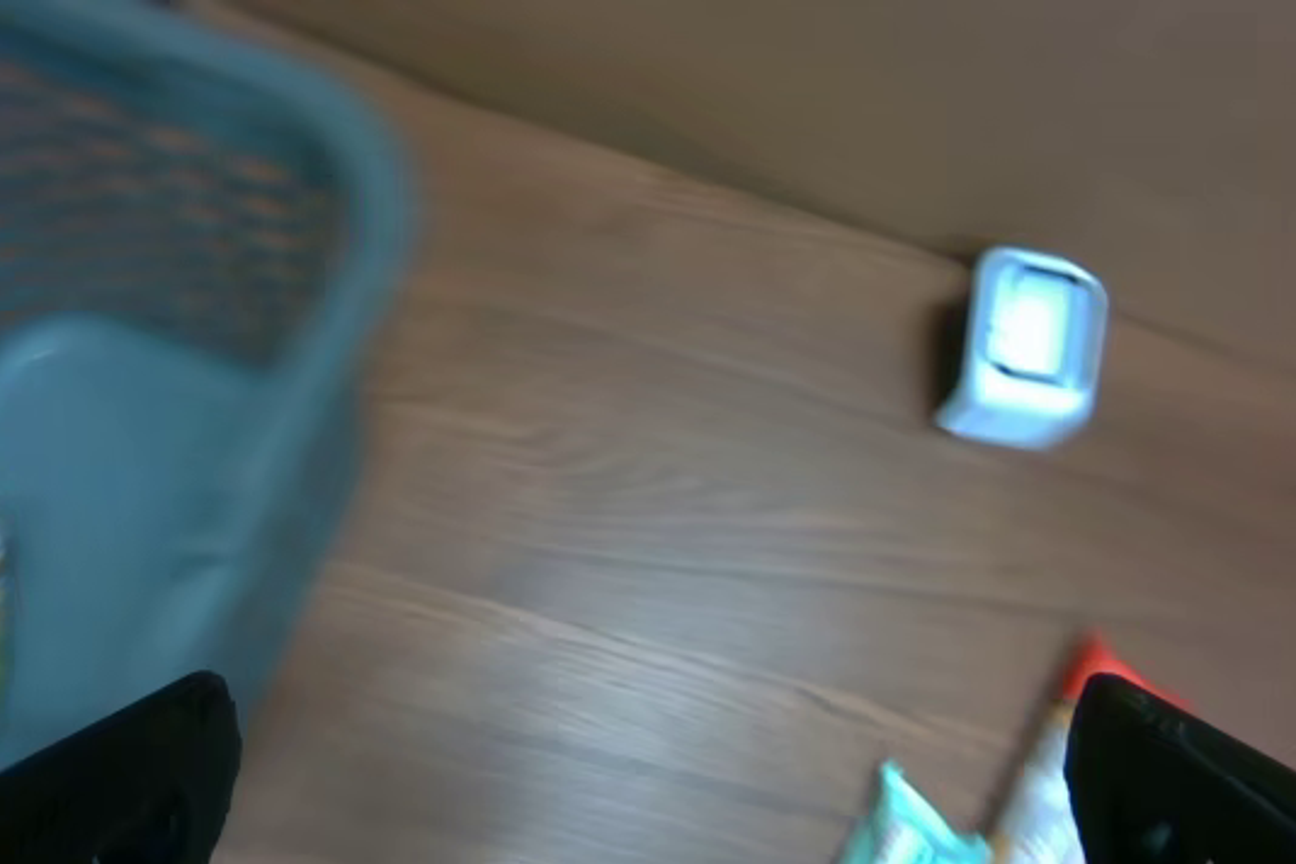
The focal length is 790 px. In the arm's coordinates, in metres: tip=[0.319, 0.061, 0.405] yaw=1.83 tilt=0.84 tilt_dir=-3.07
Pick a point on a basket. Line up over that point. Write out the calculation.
Basket: at (137, 195)
Spot straight below the gripper: (489, 733)
Offset right in the picture ≈ -0.183 m
Offset up in the picture ≈ 0.223 m
Picture right, in the arm's axes = (cos(yaw), sin(yaw)) = (cos(1.83), sin(1.83)) = (-0.256, 0.967)
Picture up, in the arm's axes = (-sin(yaw), cos(yaw)) = (-0.967, -0.256)
Move = offset right · picture right + offset up · picture up = -0.183 · (-0.256, 0.967) + 0.223 · (-0.967, -0.256) = (-0.169, -0.234) m
Target = tip + move = (0.319, 0.061) + (-0.169, -0.234) = (0.150, -0.173) m
Length of the move = √((-0.169)² + (-0.234)²) = 0.289 m
Already lined up (within 0.02 m)? 0.289 ≥ 0.02, so no
